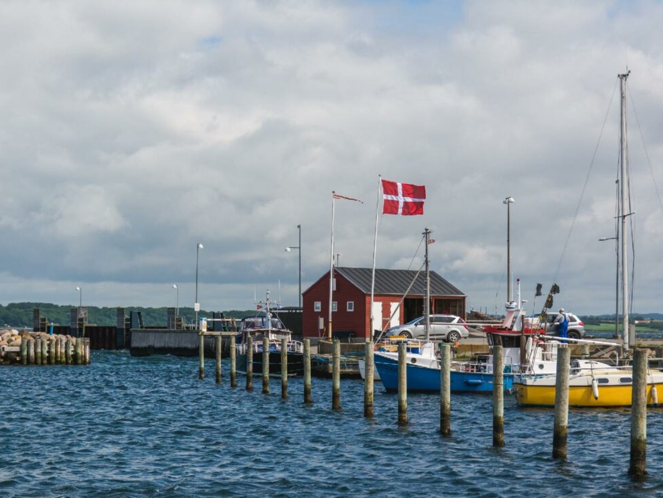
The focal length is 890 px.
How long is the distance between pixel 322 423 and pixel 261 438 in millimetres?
3744

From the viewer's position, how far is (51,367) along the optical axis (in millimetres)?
65807

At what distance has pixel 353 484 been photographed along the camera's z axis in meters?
22.6

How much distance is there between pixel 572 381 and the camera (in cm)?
3565

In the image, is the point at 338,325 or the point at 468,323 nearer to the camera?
the point at 468,323

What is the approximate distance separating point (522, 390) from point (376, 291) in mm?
36607

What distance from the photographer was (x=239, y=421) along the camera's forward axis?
34.9 meters

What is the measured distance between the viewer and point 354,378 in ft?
182

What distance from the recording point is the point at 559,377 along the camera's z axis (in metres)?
23.1

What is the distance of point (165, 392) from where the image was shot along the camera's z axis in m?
47.7

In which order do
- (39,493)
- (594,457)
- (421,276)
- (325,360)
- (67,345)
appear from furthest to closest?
(421,276) → (67,345) → (325,360) → (594,457) → (39,493)

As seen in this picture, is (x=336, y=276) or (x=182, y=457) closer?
(x=182, y=457)

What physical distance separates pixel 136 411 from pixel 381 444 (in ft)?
49.5

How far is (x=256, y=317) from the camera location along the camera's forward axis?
71337 mm

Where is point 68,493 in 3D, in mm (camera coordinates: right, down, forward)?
(-6389, 5939, 21431)

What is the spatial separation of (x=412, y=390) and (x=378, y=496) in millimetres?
22495

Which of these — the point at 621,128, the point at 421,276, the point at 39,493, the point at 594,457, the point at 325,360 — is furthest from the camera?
the point at 421,276

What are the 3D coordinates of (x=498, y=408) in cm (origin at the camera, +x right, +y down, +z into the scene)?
(478, 456, 2550)

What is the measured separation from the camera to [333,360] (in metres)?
34.7

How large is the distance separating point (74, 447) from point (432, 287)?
4978 centimetres

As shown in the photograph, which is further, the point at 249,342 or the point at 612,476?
the point at 249,342

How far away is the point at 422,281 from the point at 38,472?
54.6 m

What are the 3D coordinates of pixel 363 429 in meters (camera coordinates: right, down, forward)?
(1.12, 6.37, 31.28)
